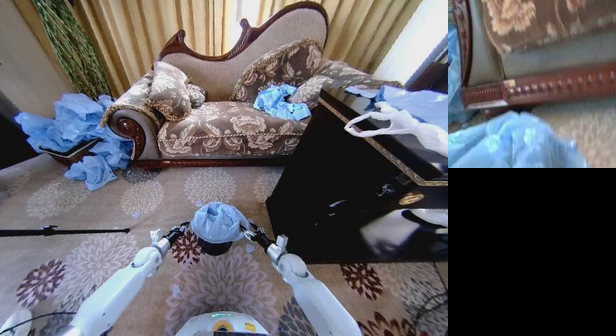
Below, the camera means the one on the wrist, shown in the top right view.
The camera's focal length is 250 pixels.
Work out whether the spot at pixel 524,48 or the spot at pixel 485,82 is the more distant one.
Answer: The spot at pixel 485,82
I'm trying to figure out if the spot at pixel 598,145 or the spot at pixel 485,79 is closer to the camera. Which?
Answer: The spot at pixel 598,145
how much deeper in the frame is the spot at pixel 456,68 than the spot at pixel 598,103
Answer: 16 inches
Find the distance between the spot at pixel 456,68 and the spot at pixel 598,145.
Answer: 35 inches
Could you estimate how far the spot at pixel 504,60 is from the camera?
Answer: 41 inches
